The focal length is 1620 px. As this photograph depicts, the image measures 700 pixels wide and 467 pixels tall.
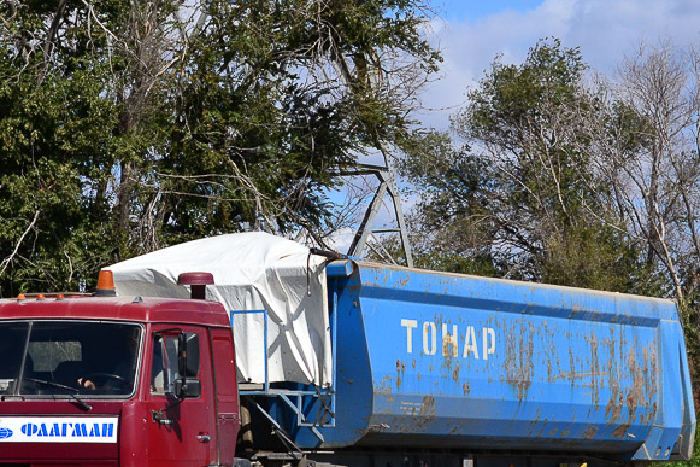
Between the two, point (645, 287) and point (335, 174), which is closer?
point (335, 174)

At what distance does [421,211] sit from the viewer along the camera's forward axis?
5099 centimetres

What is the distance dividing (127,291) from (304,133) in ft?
47.7

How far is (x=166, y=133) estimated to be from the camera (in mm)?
27228

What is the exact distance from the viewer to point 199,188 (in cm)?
2773

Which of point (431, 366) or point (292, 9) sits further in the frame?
point (292, 9)

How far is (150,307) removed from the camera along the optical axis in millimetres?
13450

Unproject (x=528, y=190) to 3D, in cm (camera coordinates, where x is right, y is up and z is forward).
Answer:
(526, 128, 4835)

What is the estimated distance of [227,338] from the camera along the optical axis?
14.5 metres

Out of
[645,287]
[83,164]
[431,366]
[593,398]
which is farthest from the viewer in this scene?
[645,287]

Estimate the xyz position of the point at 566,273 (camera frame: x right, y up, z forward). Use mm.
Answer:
(5248, -968, 39622)

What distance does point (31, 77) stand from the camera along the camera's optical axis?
2602cm

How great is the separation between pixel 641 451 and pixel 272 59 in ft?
37.4

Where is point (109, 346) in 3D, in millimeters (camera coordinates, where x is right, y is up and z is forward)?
(-1968, -925, 13103)

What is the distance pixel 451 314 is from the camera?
1654 cm

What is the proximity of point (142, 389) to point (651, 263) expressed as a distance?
109ft

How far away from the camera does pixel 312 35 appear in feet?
95.9

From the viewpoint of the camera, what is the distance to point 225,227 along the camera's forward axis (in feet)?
90.6

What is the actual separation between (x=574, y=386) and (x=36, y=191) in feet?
34.1

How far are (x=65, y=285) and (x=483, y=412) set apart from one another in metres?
10.0

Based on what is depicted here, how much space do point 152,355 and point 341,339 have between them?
8.23ft

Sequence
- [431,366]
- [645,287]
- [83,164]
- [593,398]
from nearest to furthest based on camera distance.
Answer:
[431,366], [593,398], [83,164], [645,287]

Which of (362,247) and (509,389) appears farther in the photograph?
(362,247)
